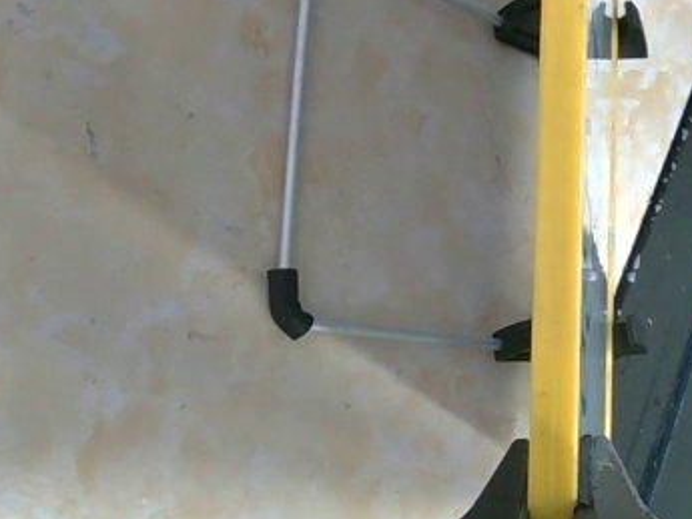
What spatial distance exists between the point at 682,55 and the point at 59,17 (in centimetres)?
33.2

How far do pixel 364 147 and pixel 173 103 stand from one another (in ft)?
0.24

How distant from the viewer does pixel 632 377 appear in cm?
41.9

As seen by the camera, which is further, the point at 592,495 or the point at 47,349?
the point at 47,349

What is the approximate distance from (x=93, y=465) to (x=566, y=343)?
0.21 m

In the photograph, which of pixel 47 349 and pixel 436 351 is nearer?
pixel 47 349

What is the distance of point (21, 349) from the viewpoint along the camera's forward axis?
0.28 meters

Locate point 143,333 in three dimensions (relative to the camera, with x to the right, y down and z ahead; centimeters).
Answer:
(-6.2, 2.5, 29.7)

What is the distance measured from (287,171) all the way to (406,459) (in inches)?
4.66

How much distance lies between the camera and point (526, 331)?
1.238 ft

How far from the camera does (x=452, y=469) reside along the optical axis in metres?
0.35

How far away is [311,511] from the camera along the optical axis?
0.32 metres

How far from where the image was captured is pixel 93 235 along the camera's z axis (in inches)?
11.60

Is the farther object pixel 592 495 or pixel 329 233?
pixel 329 233

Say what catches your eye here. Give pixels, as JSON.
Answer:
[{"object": "wire stand", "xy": [295, 127]}]

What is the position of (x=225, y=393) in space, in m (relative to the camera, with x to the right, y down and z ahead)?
(-0.039, 0.046, 0.308)

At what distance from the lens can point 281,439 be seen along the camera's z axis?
1.035 ft

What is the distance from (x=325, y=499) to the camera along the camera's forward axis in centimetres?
32.0
